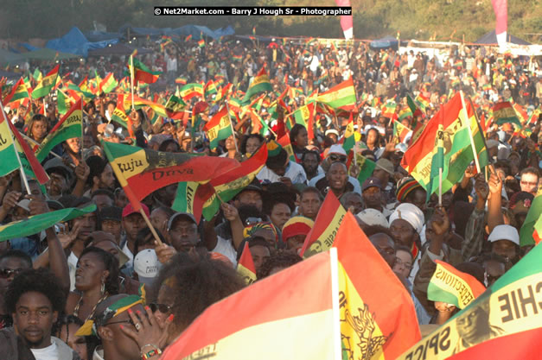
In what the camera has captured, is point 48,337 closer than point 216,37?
Yes

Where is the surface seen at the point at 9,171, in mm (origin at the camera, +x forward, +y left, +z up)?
(6141, 1672, 55)

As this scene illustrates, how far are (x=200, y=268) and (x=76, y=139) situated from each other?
5.95 metres

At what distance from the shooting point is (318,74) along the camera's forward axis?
3556 cm

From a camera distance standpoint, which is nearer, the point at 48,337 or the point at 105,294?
the point at 48,337

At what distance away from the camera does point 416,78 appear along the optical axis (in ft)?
111

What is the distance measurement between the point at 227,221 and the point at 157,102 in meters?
9.69

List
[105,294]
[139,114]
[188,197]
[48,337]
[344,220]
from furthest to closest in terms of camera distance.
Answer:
[139,114], [188,197], [105,294], [48,337], [344,220]

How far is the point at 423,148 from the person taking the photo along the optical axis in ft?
24.2

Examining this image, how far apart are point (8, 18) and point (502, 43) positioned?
18.5m

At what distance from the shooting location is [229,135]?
11.2 meters

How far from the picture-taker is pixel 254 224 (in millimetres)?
6203

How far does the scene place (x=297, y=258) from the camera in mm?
4625

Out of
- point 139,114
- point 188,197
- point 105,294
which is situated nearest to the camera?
point 105,294

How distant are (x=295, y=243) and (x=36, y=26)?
3370 cm

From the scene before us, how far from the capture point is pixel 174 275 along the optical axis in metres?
3.74

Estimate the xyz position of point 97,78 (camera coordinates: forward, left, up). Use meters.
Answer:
(18.64, 3.37, 1.98)

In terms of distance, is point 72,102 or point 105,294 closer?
point 105,294

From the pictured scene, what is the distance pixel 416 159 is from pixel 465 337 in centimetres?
480

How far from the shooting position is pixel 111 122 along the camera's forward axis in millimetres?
13086

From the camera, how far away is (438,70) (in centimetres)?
3503

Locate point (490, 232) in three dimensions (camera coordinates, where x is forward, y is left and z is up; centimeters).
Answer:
(676, -154, -37)

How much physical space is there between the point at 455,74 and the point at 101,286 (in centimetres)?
3107
